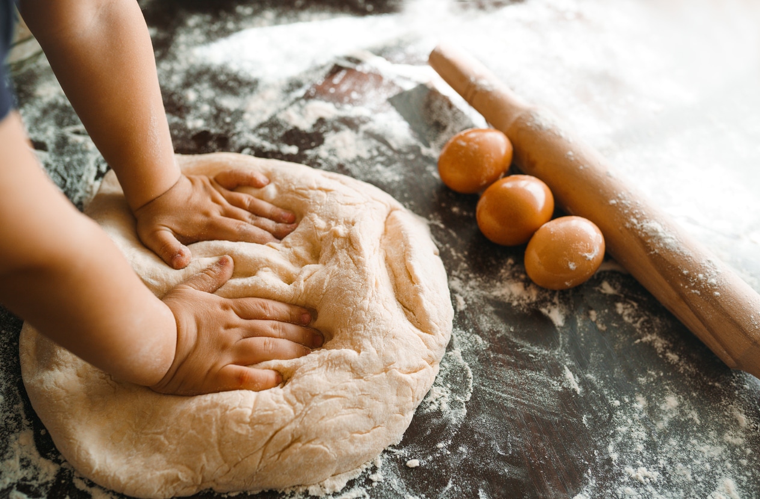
Input: Check whether the width of the brown egg at 564,253 is under 3 cm.
Output: No
Input: Say the depth of the brown egg at 564,253. In centimetres, please.
Output: Close to 33.5 cm.
